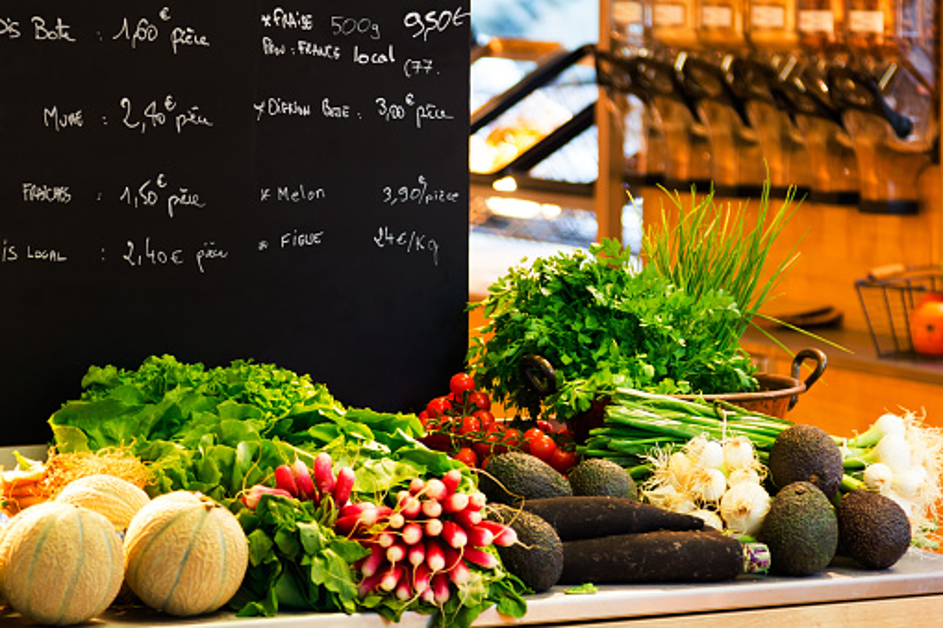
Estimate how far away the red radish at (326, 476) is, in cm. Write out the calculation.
Edge pixels: (320, 452), (332, 494)
Real span ~ 4.5 cm
Span in pixels = sqrt((332 - 320)**2 + (494 - 452)**2) = 44 px
Focal length ~ 2120 px
Distance = focal length * real span / span in pixels = 2120 * 4.5 / 44 = 216.8 cm
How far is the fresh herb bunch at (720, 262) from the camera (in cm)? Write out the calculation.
Edge pixels: (644, 256), (798, 256)
Real span ~ 20.6 cm
Span in pixels = 798 - 644 = 154 px
Distance = focal length * real span / span in pixels = 2120 * 20.6 / 154 = 283.6 cm
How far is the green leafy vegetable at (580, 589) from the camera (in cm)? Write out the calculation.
Edge pixels: (563, 590), (598, 589)
Real span ~ 3.7 cm
Span in pixels = sqrt((598 - 563)**2 + (590 - 589)**2) = 35 px
Distance = focal length * real span / span in pixels = 2120 * 3.7 / 35 = 224.1 cm
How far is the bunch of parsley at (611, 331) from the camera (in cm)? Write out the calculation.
Edge pixels: (468, 353), (741, 311)
Real span ~ 35.3 cm
Span in pixels = sqrt((741 - 468)**2 + (353 - 311)**2) = 276 px
Distance = focal length * real span / span in pixels = 2120 * 35.3 / 276 = 271.1 cm
